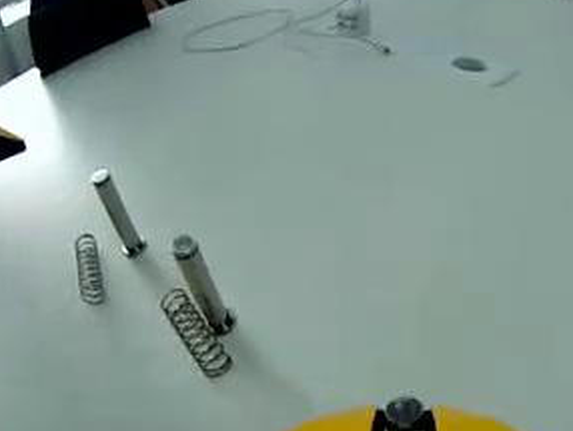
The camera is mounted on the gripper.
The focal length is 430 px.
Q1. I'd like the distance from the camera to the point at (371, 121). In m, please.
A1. 0.340 meters

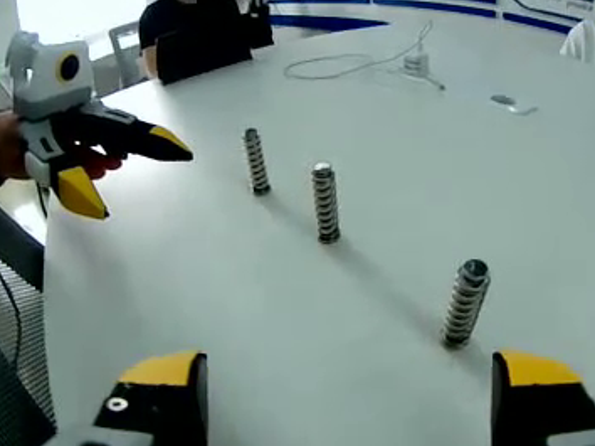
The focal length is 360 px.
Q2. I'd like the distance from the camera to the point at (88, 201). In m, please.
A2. 0.203 meters

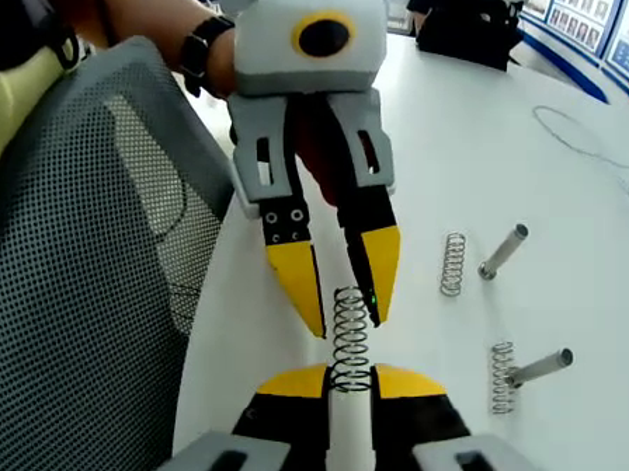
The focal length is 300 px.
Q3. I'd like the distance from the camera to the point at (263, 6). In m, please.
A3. 0.095 meters

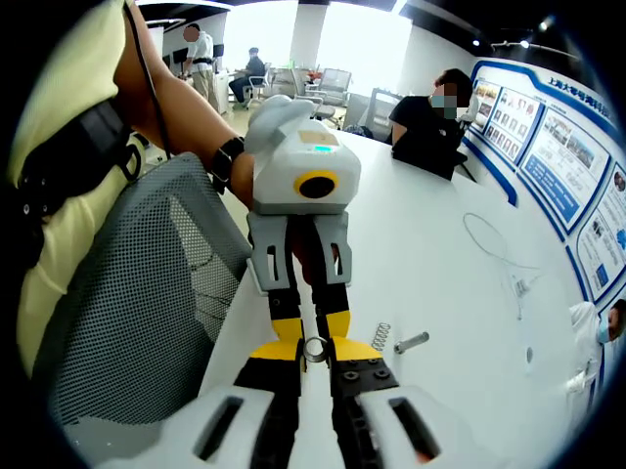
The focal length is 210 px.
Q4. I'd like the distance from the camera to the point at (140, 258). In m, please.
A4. 0.140 meters

